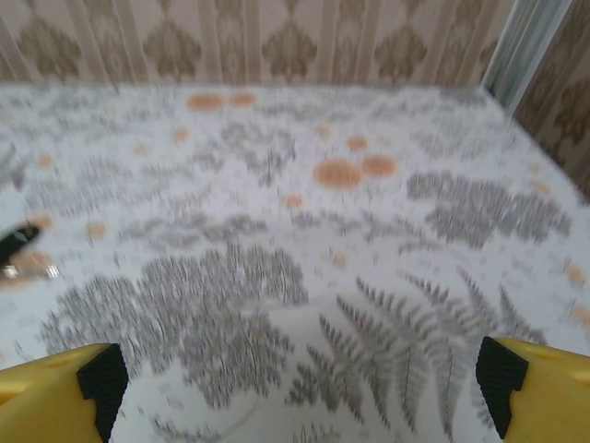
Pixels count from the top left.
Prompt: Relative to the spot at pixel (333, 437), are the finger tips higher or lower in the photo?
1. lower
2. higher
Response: 2

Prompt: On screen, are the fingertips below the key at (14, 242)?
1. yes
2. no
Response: 1

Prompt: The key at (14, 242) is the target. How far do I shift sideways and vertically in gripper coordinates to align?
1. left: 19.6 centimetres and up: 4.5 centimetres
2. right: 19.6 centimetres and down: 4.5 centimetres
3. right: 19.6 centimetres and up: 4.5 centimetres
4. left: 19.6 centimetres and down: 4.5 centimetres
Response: 4

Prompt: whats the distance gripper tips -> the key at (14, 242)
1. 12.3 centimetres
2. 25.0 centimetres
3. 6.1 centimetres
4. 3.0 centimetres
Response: 2

